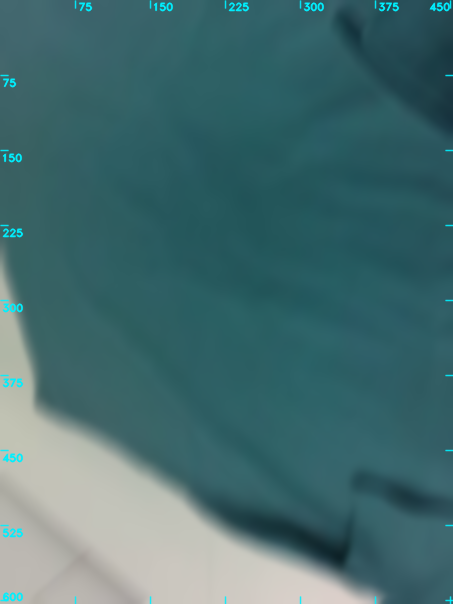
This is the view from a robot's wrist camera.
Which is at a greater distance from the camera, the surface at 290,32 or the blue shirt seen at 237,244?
The blue shirt seen at 237,244 is the more distant one.
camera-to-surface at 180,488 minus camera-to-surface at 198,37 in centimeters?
Something like 23.1 centimetres.
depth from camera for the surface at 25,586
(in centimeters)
Roughly 77.4 centimetres from the viewpoint.
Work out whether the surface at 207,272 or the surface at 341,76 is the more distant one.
The surface at 207,272 is farther.
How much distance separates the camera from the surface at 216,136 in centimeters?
Looks like 35.0 centimetres.
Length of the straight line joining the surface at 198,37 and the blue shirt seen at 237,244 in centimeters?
They're about 12.5 centimetres apart.
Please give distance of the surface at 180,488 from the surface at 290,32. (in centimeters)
Straight line: 42.4 centimetres.
